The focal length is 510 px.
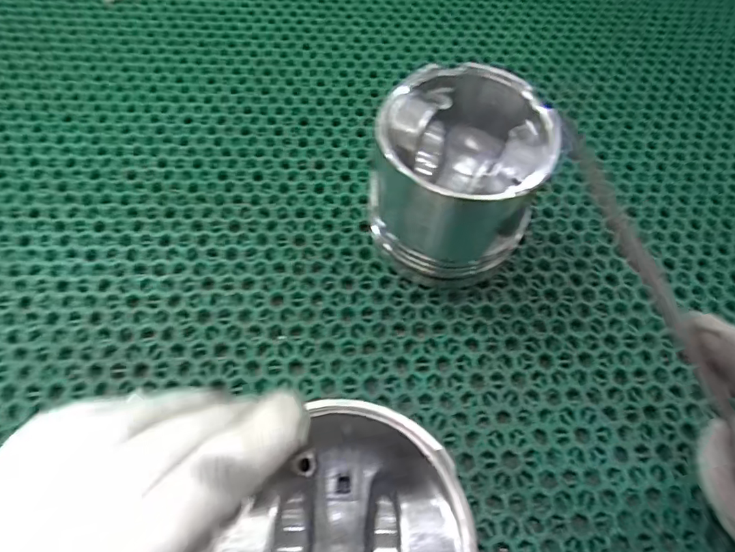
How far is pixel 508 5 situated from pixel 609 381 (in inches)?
13.44

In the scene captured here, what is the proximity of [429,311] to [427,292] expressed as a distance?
1.2 centimetres

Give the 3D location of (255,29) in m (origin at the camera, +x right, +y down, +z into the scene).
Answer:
(-0.091, -0.201, 0.415)

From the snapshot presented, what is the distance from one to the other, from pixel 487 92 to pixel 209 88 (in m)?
0.21

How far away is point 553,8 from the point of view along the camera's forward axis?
44.5cm

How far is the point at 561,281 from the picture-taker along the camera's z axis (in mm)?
313

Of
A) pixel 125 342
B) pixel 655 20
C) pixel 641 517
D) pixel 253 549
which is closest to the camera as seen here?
pixel 253 549

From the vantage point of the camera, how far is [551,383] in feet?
0.93

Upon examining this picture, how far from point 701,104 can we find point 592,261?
192 mm

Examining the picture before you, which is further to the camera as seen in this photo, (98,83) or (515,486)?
(98,83)

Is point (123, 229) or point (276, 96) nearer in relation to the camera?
point (123, 229)

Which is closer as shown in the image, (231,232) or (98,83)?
(231,232)

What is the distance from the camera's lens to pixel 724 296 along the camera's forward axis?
310 millimetres

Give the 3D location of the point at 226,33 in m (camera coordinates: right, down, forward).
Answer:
(-0.113, -0.196, 0.411)

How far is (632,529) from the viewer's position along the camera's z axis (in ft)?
0.81

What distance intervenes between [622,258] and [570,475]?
141 mm

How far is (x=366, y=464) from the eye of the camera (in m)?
0.23

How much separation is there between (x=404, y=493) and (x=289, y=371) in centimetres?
11.4

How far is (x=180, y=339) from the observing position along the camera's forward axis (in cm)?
28.6

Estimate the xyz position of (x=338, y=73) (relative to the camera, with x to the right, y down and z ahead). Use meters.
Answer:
(-0.022, -0.158, 0.397)

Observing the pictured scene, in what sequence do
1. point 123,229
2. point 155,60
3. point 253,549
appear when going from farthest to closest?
point 155,60, point 123,229, point 253,549

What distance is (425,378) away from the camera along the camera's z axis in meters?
0.28

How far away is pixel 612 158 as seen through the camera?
364mm
